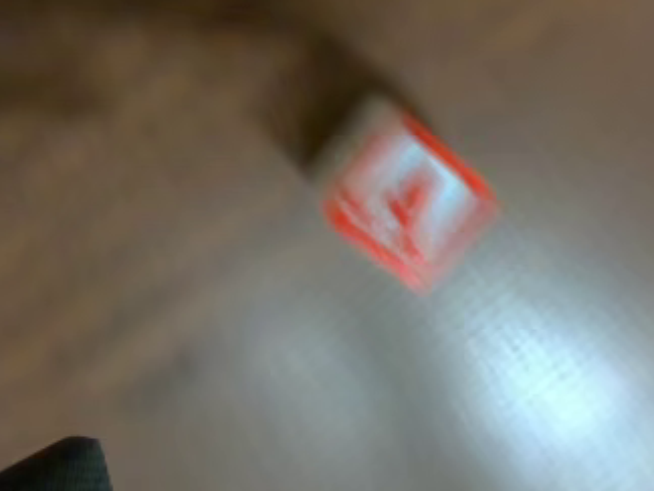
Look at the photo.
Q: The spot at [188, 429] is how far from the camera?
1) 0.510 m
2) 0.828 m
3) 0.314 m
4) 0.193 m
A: 4
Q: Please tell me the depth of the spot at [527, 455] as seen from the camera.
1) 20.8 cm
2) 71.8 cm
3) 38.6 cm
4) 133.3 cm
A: 1
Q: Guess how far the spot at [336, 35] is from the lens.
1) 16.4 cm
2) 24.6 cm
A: 1
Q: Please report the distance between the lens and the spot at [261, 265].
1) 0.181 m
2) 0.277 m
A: 1
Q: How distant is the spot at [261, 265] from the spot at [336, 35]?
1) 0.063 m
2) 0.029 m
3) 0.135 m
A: 1
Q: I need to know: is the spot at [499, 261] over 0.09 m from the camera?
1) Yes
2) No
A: 1
